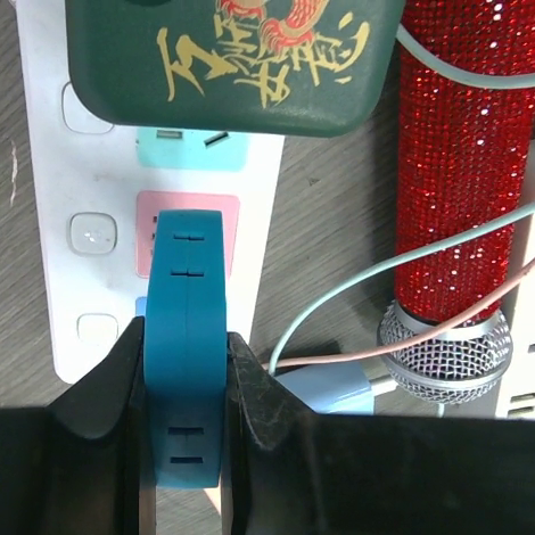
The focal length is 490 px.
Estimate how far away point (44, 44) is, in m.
0.133
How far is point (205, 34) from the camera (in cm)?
7.9
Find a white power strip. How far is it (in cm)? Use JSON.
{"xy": [93, 175], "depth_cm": 15.5}
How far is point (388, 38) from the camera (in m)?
0.083
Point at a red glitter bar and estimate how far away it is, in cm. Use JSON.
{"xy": [466, 124], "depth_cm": 14.7}
